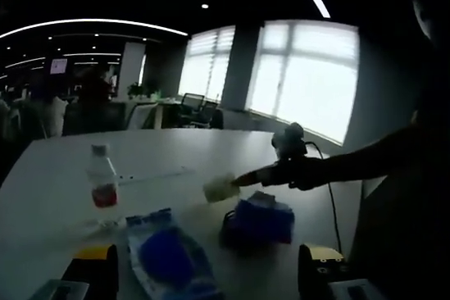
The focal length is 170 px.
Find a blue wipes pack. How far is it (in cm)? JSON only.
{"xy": [167, 263], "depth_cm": 24.8}
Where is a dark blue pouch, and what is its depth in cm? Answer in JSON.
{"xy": [259, 218], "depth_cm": 33.4}
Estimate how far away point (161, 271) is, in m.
0.231
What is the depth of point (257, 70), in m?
2.432
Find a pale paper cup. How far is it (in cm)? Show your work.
Position in the image: (220, 189)
Edges: (204, 194), (233, 184)
Apparent size = sqrt((233 - 204)^2 + (194 - 184)^2) = 31 px
True size: about 7.3 cm
Distance = focal length * true size / apparent size = 170 * 7.3 / 31 = 40.0 cm
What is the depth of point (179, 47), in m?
3.770
